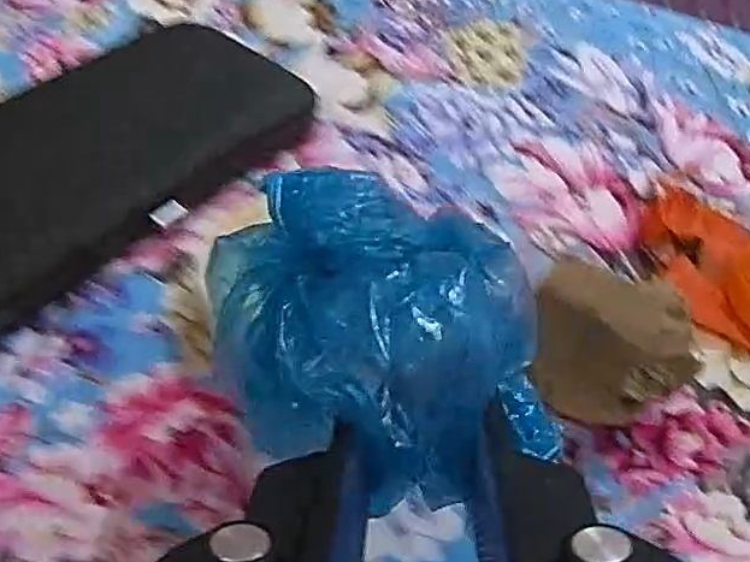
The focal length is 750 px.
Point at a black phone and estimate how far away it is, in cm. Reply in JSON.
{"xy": [87, 173], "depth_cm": 21.0}
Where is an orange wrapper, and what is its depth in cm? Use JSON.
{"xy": [730, 273], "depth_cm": 24.3}
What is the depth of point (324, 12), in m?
0.32
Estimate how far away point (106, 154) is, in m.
0.22
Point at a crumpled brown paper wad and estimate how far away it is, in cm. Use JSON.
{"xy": [616, 341], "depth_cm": 17.1}
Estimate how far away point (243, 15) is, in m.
0.31
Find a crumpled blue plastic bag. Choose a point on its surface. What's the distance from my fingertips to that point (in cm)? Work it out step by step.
Where the fingertips would meet: at (415, 417), depth: about 13.1 cm
Crumpled blue plastic bag: at (375, 315), depth: about 11.6 cm
Ahead = object depth - fingertip depth = 11.6 - 13.1 = -1.5 cm
Right of the fingertips: about -0.6 cm
Down from the fingertips: about -2.0 cm
Total distance = sqrt(ahead^2 + right^2 + down^2) = sqrt((-1.5)^2 + (-0.6)^2 + (-2.0)^2) = 2.6 cm
